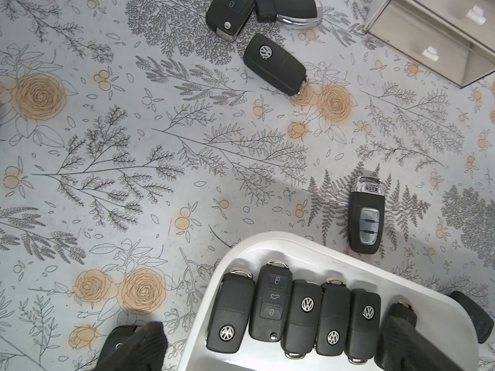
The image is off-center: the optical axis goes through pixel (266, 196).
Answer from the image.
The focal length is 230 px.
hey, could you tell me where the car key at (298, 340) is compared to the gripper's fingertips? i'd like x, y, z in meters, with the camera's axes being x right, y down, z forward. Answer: (0.025, 0.074, 0.121)
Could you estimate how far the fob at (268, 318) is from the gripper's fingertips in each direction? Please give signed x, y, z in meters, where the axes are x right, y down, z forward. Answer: (-0.003, 0.051, 0.114)
